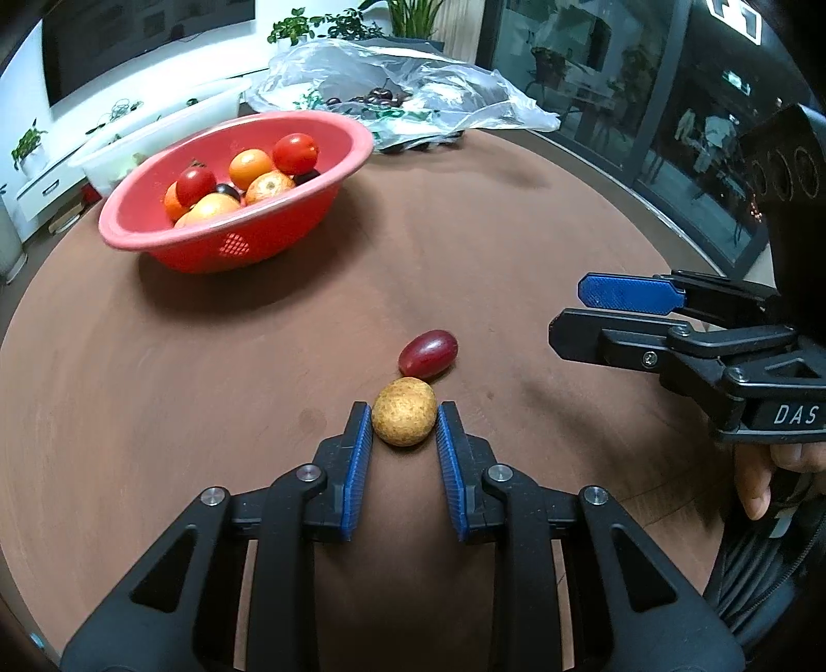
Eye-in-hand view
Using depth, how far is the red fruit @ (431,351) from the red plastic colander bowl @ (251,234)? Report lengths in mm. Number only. 106
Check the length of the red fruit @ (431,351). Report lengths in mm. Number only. 28
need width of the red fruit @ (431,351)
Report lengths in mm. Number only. 19
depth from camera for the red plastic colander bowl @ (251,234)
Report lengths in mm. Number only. 142
